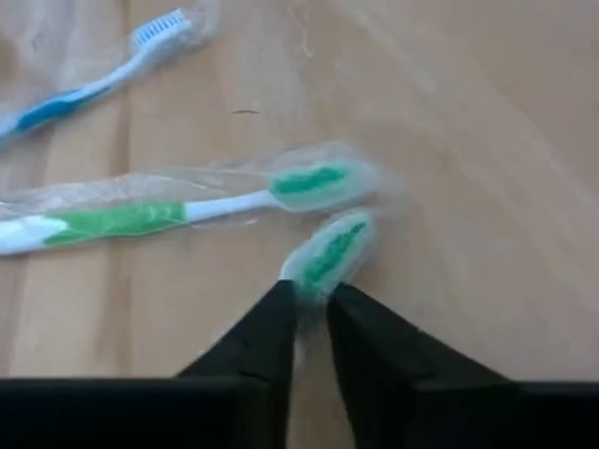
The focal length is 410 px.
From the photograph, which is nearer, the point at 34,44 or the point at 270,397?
the point at 270,397

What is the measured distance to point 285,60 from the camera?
163 millimetres

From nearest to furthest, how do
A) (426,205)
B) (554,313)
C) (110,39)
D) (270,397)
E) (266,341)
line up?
(270,397) → (266,341) → (554,313) → (426,205) → (110,39)

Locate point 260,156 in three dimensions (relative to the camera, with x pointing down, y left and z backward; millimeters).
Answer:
(-23, 14, -136)

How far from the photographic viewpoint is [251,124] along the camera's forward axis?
14.6 cm

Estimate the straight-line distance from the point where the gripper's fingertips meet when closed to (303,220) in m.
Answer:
0.022

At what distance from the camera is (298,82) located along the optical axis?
0.502ft

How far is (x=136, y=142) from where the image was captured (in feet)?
0.509

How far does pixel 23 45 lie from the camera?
0.766 ft

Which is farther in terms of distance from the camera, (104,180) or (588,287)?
(104,180)

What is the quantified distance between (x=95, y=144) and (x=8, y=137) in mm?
57

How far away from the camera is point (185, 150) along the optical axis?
0.146 metres

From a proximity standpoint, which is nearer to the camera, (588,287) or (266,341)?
(266,341)

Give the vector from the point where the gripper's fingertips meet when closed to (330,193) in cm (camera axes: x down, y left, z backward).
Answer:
(-2.8, -0.6, -1.0)

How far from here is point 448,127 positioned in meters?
0.125

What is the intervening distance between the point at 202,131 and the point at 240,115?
0.015 m

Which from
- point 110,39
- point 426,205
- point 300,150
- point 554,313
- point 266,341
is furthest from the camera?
point 110,39

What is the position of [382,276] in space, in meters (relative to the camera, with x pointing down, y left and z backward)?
(0.013, -0.021, -0.104)

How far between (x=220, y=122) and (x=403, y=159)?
70 millimetres

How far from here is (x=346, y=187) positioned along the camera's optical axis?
119 mm

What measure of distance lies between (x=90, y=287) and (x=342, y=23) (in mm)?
140

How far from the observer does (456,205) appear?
0.362 ft

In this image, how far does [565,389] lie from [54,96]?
0.215 m

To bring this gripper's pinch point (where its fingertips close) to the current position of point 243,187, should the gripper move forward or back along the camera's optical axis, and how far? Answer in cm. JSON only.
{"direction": "forward", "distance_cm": 2.0}

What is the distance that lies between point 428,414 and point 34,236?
135mm

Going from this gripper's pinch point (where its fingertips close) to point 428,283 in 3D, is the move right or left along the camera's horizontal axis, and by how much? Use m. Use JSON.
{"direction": "right", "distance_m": 0.028}

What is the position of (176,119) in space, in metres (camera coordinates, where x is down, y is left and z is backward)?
(-0.042, 0.049, -0.159)
